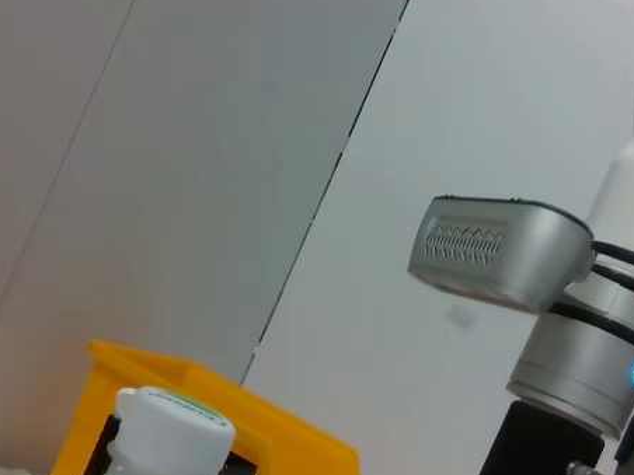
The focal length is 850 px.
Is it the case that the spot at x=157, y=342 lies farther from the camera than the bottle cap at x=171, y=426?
Yes.

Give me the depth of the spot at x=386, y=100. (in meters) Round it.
0.98 m.

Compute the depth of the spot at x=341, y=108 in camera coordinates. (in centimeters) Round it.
96 cm.

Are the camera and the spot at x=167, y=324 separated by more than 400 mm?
Yes.

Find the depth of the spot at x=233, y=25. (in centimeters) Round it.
74 cm.

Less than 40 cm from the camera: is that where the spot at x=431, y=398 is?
No.

